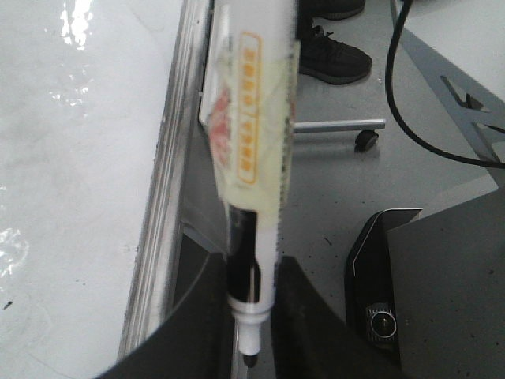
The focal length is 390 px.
Seen from the camera, the dark shoe lies at a depth of 120.8 cm.
The width across the caster wheel works out to 5.6 cm.
